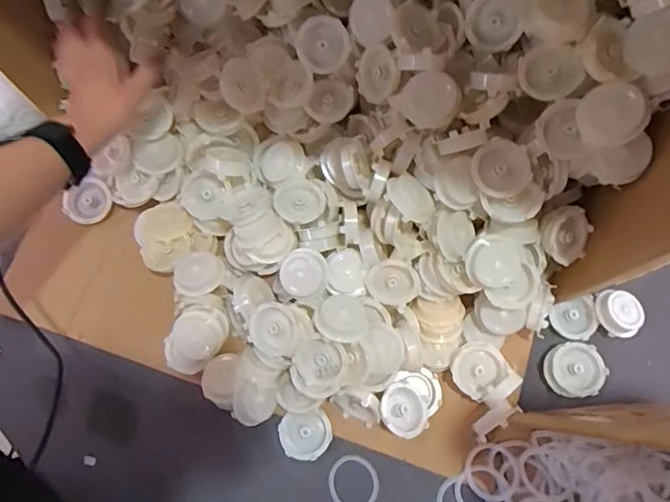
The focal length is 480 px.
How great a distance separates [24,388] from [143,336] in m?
0.150

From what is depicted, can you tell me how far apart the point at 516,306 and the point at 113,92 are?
1.528 feet

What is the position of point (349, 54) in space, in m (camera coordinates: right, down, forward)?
(0.016, -0.220, 0.535)

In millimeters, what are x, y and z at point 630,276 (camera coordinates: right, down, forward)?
(361, 31, 584)

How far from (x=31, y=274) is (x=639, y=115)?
671 mm

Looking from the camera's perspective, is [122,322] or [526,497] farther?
[122,322]

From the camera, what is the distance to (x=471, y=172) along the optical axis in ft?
1.597

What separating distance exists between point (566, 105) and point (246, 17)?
0.350 m

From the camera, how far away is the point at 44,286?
0.583 m

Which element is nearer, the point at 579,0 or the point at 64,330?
the point at 579,0

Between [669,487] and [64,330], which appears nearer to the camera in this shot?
[669,487]

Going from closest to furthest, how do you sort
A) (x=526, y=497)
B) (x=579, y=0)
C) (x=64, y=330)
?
(x=579, y=0), (x=526, y=497), (x=64, y=330)

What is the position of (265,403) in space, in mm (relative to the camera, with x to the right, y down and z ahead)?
(-78, 171, 538)

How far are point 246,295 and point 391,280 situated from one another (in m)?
0.168

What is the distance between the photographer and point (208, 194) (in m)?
0.563

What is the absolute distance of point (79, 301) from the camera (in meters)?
0.595

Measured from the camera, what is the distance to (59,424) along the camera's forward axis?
56.2 centimetres

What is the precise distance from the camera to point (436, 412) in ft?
1.831

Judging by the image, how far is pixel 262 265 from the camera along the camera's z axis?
1.841 feet

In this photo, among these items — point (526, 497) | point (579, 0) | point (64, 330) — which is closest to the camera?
point (579, 0)

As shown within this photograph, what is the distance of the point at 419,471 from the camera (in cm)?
54.8

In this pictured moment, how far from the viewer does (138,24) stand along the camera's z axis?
514mm

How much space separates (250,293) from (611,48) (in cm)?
43.5
